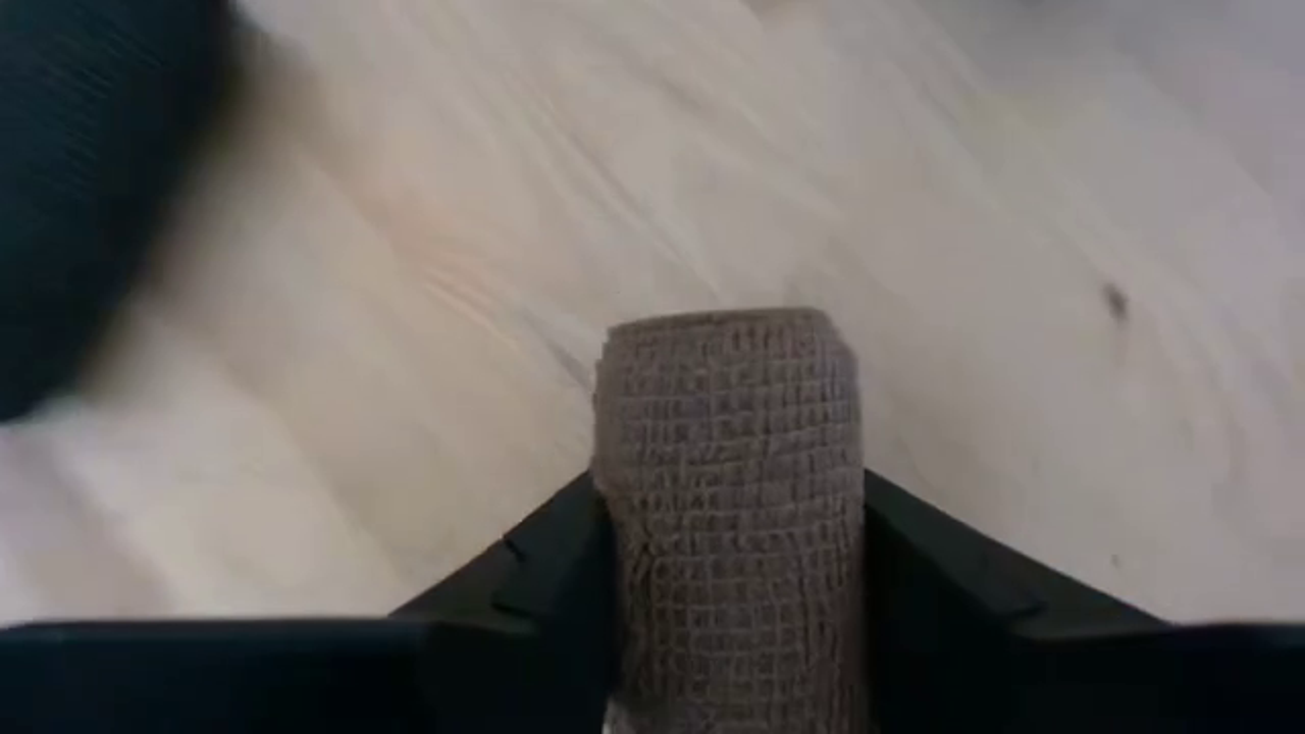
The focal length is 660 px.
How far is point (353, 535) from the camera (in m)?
0.151
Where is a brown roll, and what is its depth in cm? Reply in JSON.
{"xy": [726, 441], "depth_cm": 8.2}
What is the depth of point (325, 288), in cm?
15.2
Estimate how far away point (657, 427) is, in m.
0.084
